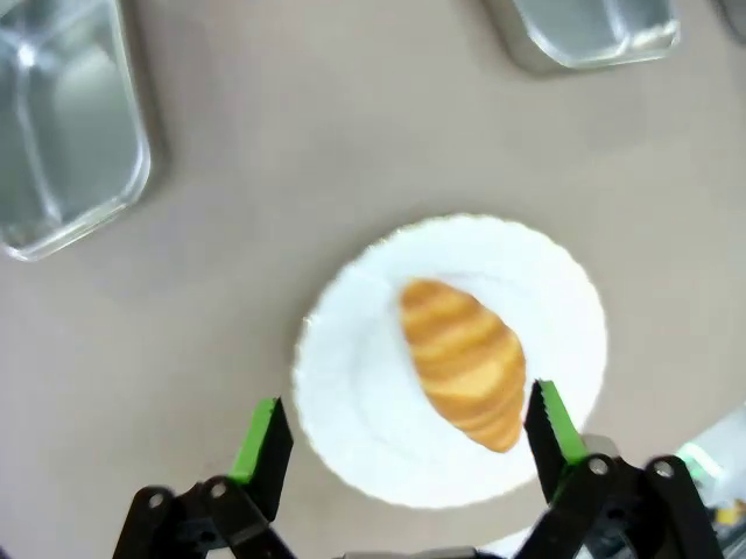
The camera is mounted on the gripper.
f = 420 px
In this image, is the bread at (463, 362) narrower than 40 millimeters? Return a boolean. false
